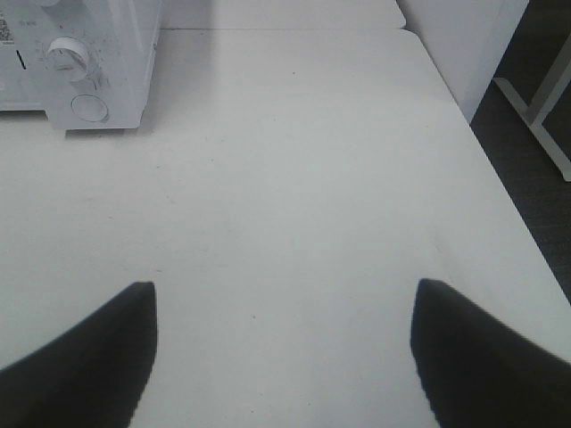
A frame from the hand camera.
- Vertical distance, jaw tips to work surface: 24.2 centimeters
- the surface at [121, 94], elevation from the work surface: 6.3 centimeters
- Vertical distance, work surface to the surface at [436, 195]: 0.0 centimeters
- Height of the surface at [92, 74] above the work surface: 8.8 centimeters
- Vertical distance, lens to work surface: 35.3 centimeters
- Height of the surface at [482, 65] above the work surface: 5.4 centimeters
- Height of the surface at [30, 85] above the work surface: 7.4 centimeters
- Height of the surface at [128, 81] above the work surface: 7.8 centimeters
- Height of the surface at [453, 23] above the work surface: 6.4 centimeters
